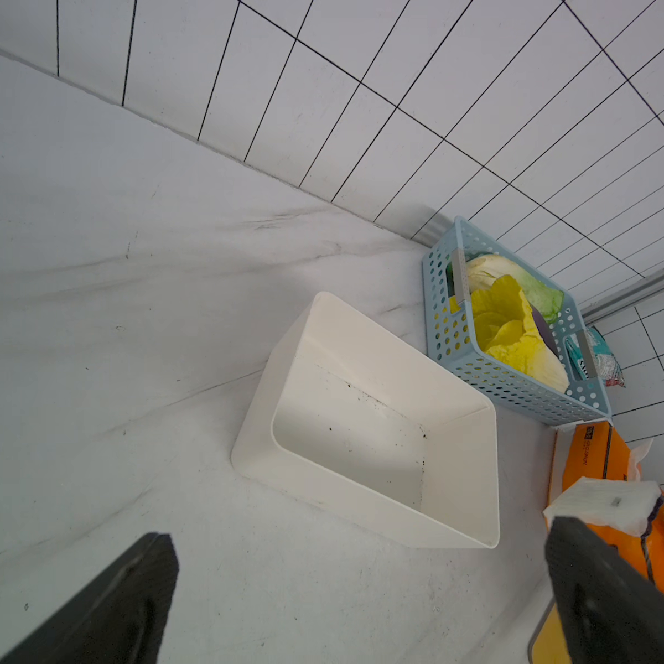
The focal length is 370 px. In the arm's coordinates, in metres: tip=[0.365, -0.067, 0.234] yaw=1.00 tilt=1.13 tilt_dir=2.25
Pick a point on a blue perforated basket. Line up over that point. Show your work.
Blue perforated basket: pixel (515, 390)
Spot straight below the gripper: (158, 568)
Offset right in the image ≈ 0.375 m
Offset up in the image ≈ 0.190 m
Image right, in the arm's axes = (cos(yaw), sin(yaw)) = (cos(1.00), sin(1.00)) = (0.540, 0.841)
Image up, in the arm's axes = (-sin(yaw), cos(yaw)) = (-0.841, 0.540)
Move = offset right × image right + offset up × image up = 0.375 × (0.540, 0.841) + 0.190 × (-0.841, 0.540) = (0.043, 0.418) m
Goal = tip + move = (0.365, -0.067) + (0.043, 0.418) = (0.408, 0.351) m
Distance to move = √(0.043² + 0.418²) = 0.420 m
Lined up already (within 0.02 m)? 0.420 ≥ 0.02, so no
